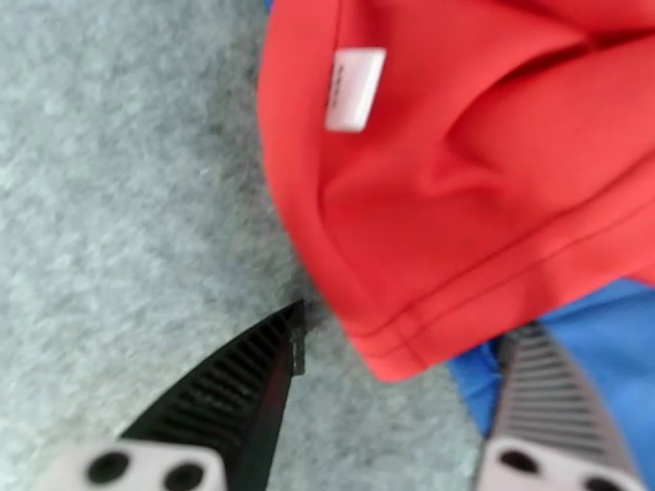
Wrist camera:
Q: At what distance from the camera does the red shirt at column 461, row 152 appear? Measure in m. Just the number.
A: 0.107
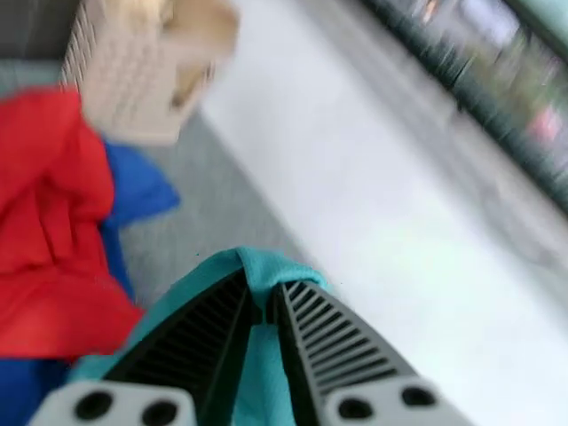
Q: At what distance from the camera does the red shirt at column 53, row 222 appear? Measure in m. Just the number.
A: 0.319
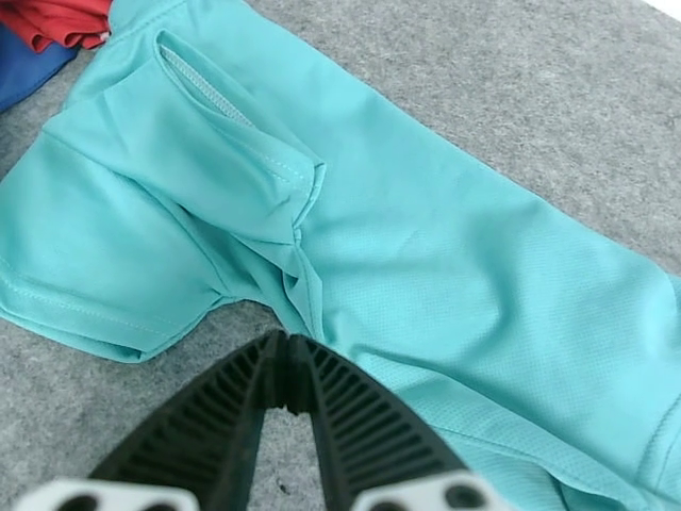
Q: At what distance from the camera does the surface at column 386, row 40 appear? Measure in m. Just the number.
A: 0.312
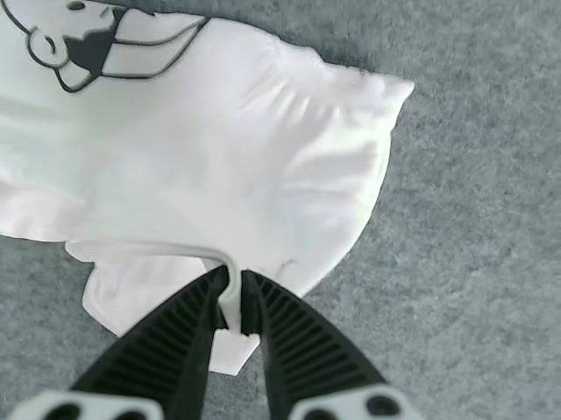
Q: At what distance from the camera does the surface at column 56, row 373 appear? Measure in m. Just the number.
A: 0.276
